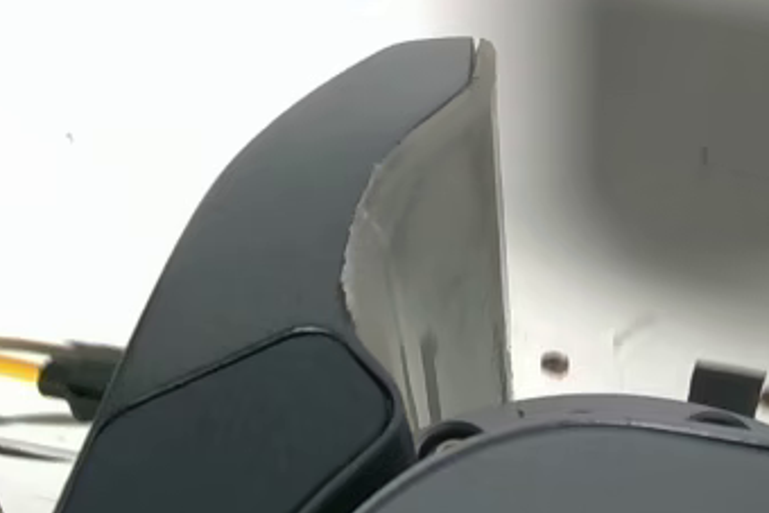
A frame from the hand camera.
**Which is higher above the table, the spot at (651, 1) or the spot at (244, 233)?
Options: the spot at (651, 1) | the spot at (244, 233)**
the spot at (244, 233)

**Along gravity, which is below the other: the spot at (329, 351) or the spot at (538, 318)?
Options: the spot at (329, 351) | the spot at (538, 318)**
the spot at (538, 318)

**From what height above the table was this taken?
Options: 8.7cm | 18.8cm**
18.8cm

